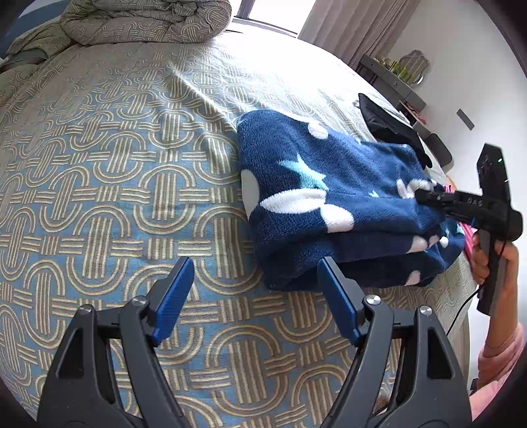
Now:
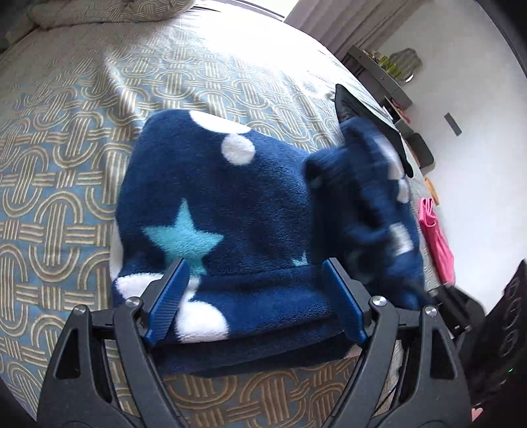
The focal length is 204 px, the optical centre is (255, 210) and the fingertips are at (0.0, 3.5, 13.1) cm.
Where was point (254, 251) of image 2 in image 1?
[345, 185]
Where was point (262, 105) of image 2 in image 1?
[310, 112]
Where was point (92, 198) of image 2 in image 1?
[201, 169]
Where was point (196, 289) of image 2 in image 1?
[325, 197]
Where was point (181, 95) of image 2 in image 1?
[250, 103]
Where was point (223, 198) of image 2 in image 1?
[318, 156]
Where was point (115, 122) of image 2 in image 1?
[204, 119]
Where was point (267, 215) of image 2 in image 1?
[345, 167]
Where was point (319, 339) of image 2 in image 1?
[398, 252]
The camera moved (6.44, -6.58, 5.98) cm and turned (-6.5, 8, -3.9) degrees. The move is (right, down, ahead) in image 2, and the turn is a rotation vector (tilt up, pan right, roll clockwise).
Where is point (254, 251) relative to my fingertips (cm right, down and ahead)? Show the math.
Match in image 1: (345, 185)
Lens distortion: small
Corrected for the turn = (345, 185) rotated by (6.5, -8, 3.9) degrees = (316, 168)
Disparity in y = 168 - 251 = -83 px
Pixels from centre = 168 - 210 = -42 px
Depth = (focal length * move down - pixels from centre * move ahead) / disparity = (204 * (-6.58) - (-42) * 5.98) / (-83) = (-1342.32 - (-251.16)) / (-83) = -1091.16 / (-83) = 13.1 cm
Right of the camera = (x - centre x) * depth / focal length = (254 - 255) * 13.1 / 204 = -0.1 cm
Down from the camera = (y - centre y) * depth / focal length = (251 - 210) * 13.1 / 204 = 2.6 cm
From the fingertips = (right, down, depth) - fingertips = (-0.1, 2.6, 13.1) - (0.0, 3.5, 13.1) = (-0.1, -0.9, 0.0) cm
Is that point where the fingertips would close? yes
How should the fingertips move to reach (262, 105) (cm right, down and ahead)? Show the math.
Match in image 1: (310, 112)
Lens distortion: too large to triangulate
Depth by eye ~ 29.3 cm
Right of the camera ~ 1.1 cm
Down from the camera ~ -16.6 cm
From the fingertips = (right, down, depth) - fingertips = (1.1, -16.6, 29.3) - (0.0, 3.5, 13.1) = (1.1, -20.1, 16.2) cm
Is that point where the fingertips would close? no
